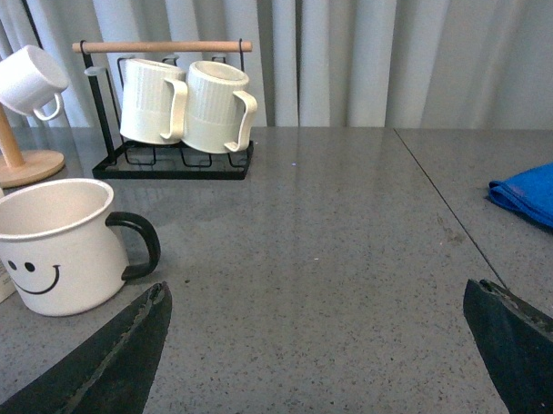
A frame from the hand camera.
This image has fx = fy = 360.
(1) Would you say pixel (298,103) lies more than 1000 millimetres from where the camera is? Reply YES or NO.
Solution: NO
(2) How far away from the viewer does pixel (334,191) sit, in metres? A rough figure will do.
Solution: 0.47 metres
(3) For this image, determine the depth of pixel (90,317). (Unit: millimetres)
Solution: 286 millimetres
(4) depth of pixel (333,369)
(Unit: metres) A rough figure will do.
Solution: 0.25 metres
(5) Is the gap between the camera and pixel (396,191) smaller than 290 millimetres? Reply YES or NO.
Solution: NO
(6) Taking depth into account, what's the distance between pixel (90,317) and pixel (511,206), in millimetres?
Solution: 452 millimetres
